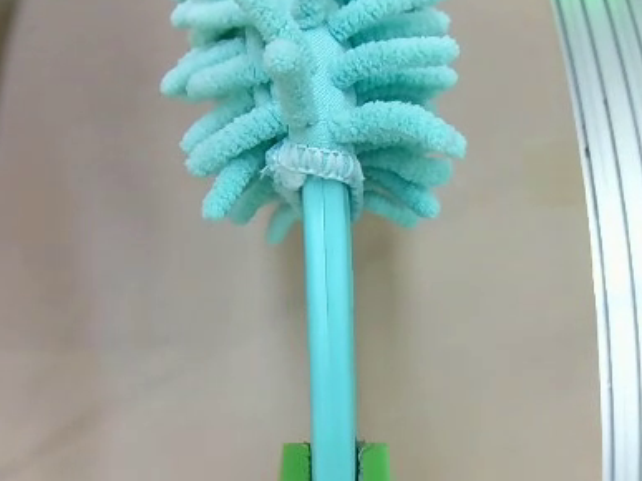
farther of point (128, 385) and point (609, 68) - Point (609, 68)
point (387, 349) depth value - 34.8 cm
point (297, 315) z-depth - 35.4 cm
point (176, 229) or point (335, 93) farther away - Point (176, 229)
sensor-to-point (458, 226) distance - 36.7 cm
